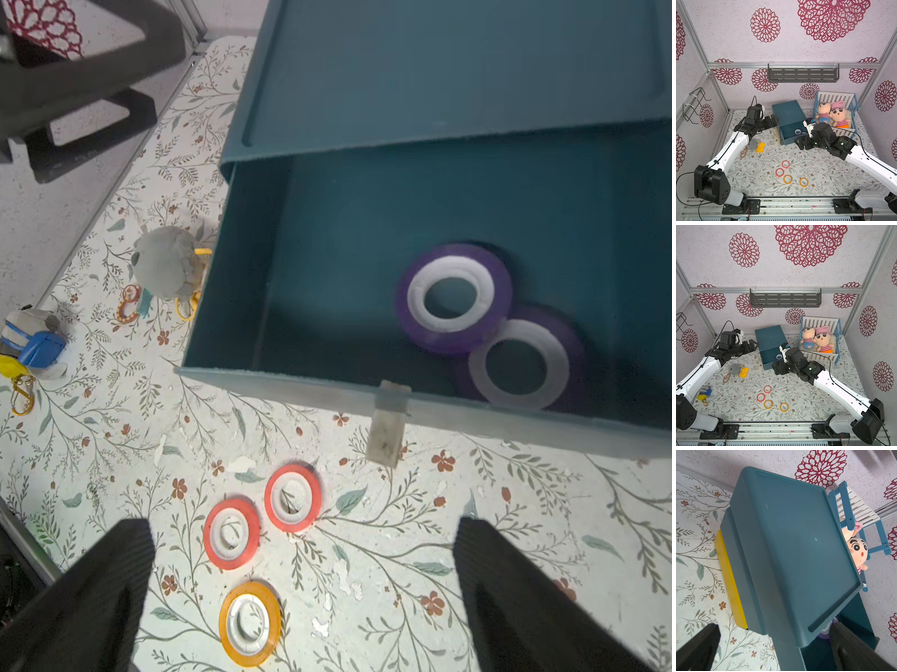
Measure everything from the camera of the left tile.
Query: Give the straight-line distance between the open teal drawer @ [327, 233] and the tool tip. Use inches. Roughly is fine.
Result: around 7 in
